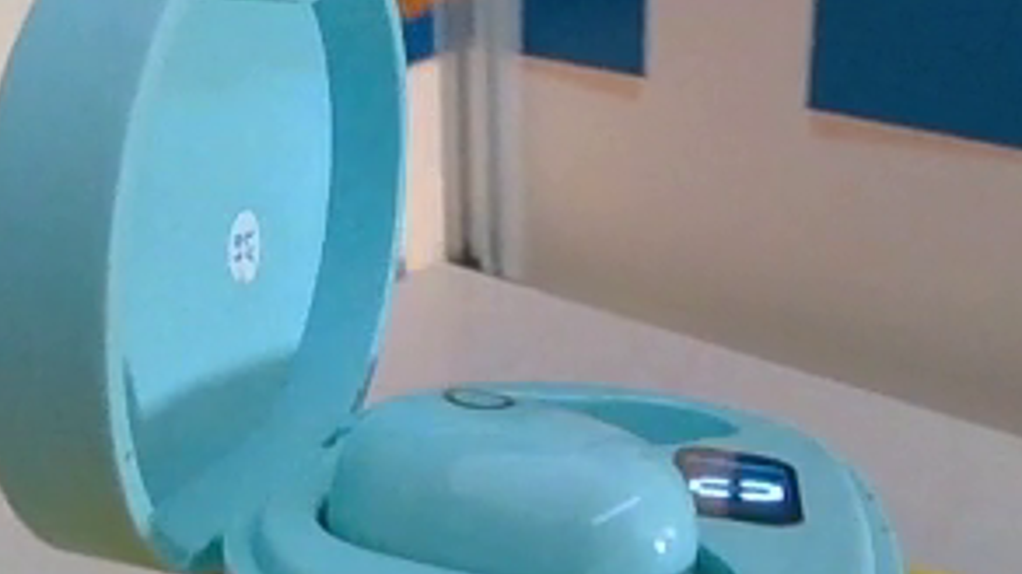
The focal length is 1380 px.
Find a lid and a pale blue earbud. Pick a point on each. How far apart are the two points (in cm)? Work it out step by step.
Lid: pixel (190, 173), depth ≈ 9.2 cm
Pale blue earbud: pixel (540, 498), depth ≈ 7.3 cm
Offset across the image ≈ 2.9 cm
Depth offset = 9.2 − 7.3 = 1.9 cm
Total distance = √(offset across the image² + depth offset²) = √(2.9² + 1.9²) = 3.5 cm
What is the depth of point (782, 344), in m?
0.866
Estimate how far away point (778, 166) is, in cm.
83.4
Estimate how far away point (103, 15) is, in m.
0.069
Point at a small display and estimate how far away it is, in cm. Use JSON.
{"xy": [736, 488], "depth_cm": 8.8}
